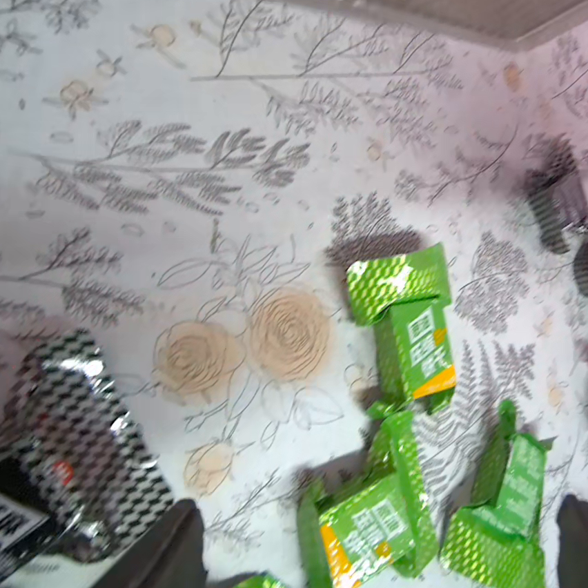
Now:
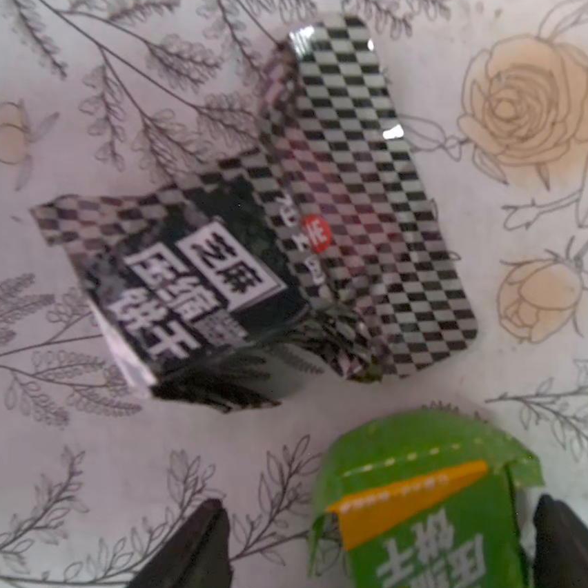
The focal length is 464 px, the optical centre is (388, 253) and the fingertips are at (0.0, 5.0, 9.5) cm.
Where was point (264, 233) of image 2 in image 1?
[31, 489]
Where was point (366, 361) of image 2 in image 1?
[101, 547]
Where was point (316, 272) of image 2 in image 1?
[69, 501]
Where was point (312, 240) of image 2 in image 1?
[61, 479]
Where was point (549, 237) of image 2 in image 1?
[212, 429]
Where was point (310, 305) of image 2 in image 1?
[66, 525]
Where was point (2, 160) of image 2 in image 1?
out of view
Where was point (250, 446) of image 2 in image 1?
out of view
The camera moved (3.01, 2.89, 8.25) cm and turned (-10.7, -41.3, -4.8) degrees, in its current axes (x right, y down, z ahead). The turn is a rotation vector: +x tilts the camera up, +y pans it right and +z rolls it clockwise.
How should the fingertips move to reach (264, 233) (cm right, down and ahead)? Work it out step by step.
In image 1: (31, 489)
Lens distortion: small
Corrected for the turn = (31, 489) rotated by (10.7, 41.3, 4.8) degrees = (416, 340)
Parallax in x = 416 - 264 = 152 px
Pixels from centre = 416 - 388 = 28 px
Depth = (focal length * move right - pixels from centre * move ahead) / parallax = (464 * 3.01 - 28 * 8.25) / 152 = (1396.64 - 231) / 152 = 1165.64 / 152 = 7.7 cm
Right of the camera = (x - centre x) * depth / focal length = (264 - 388) * 7.7 / 464 = -2.1 cm
Down from the camera = (y - centre y) * depth / focal length = (233 - 253) * 7.7 / 464 = -0.3 cm
Offset = (right, down, depth) - fingertips = (-2.1, -0.3, 7.7) - (0.0, 5.0, 9.5) = (-2.1, -5.3, -1.8) cm
Would the fingertips close on that exact spot? no
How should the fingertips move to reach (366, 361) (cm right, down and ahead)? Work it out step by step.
In image 1: (101, 547)
Lens distortion: small
Corrected for the turn = (101, 547) rotated by (10.7, 41.3, 4.8) degrees = (459, 398)
Parallax in x = 459 - 366 = 93 px
Pixels from centre = 459 - 388 = 71 px
Depth = (focal length * move right - pixels from centre * move ahead) / parallax = (464 * 3.01 - 71 * 8.25) / 93 = (1396.64 - 585.75) / 93 = 810.89 / 93 = 8.7 cm
Right of the camera = (x - centre x) * depth / focal length = (366 - 388) * 8.7 / 464 = -0.4 cm
Down from the camera = (y - centre y) * depth / focal length = (361 - 253) * 8.7 / 464 = 2.0 cm
Offset = (right, down, depth) - fingertips = (-0.4, 2.0, 8.7) - (0.0, 5.0, 9.5) = (-0.4, -3.0, -0.8) cm
Would the fingertips close on that exact spot? no
